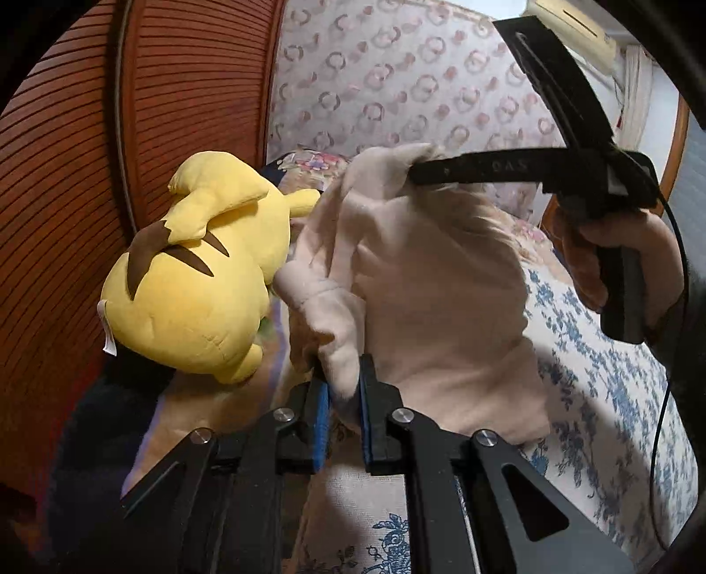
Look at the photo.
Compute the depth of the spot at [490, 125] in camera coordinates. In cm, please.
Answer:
143.1 cm
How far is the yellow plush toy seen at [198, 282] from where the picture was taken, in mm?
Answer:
284 mm
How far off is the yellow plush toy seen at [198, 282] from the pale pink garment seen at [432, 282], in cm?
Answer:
26.3 cm
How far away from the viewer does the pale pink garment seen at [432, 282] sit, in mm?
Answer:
131 mm
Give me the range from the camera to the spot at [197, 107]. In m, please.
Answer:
0.498 m
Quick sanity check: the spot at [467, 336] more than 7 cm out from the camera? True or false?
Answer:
true
